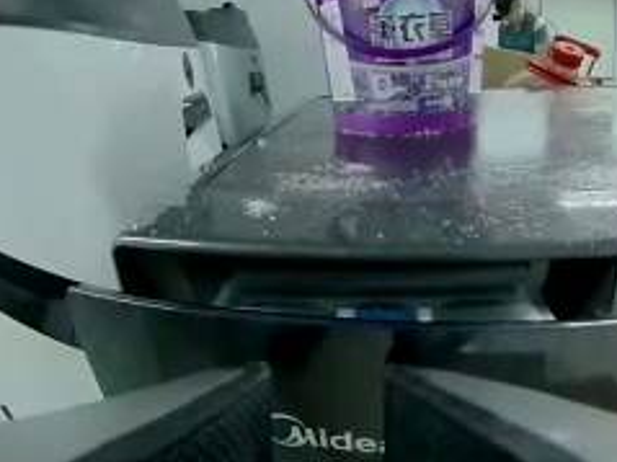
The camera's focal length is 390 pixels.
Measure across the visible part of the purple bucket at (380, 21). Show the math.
Physical size ~ 13.4 cm
Edges: (318, 21), (481, 21)
Size in the image = 481 - 318 = 163 px
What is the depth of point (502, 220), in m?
0.15
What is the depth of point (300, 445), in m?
0.12
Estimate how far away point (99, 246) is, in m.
0.37
